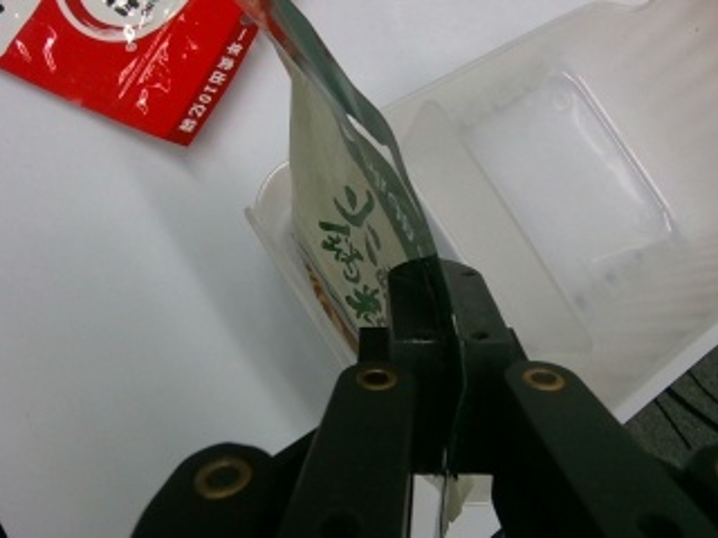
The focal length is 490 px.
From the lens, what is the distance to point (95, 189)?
23.7 centimetres

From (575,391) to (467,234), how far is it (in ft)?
0.659

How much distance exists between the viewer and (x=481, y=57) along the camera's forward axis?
272mm

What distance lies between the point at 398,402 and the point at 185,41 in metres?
0.245

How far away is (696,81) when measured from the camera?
24.9cm

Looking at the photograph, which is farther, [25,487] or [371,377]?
[25,487]

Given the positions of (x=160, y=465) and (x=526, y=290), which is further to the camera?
(x=526, y=290)

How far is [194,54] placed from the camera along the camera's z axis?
0.813 feet

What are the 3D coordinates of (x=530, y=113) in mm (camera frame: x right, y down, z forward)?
(102, -93, 283)

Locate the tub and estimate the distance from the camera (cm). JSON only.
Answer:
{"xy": [698, 144], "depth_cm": 26.5}

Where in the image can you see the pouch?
(346, 211)

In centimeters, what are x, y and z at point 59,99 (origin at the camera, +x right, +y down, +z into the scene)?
(-14.3, -8.1, 24.1)

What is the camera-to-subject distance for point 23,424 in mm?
215

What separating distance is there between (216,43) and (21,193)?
0.116 m

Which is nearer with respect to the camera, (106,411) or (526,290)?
(106,411)

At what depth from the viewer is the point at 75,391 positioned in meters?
0.220

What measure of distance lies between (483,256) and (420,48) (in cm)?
12.6

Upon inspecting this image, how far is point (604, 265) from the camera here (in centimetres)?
27.5

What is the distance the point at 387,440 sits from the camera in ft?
0.191
